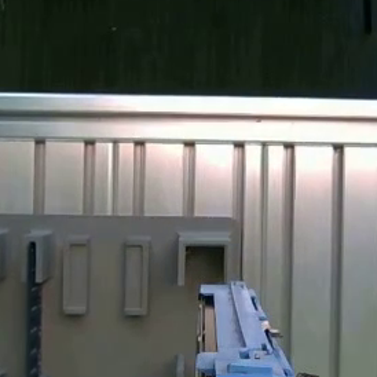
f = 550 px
The range from the camera to the spot at pixel <130, 74> is 124.7 centimetres.
Between the spot at pixel <61, 76> and the spot at pixel <106, 186>, the one that lies farther from the camera is the spot at pixel <61, 76>.
The actual distance between the spot at pixel <130, 74> and the spot at pixel <359, 84> is close to 52.8 centimetres.
